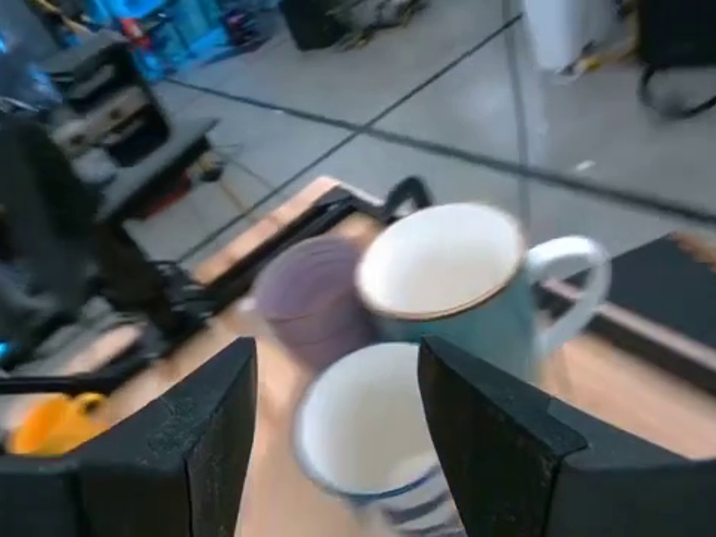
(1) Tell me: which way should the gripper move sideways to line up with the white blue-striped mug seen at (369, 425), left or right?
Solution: right
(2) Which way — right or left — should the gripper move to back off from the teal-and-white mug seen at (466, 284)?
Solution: left
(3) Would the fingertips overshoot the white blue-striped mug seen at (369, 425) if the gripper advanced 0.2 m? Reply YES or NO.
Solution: YES
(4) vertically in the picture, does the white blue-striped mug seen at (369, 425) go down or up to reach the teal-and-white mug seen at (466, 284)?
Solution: up
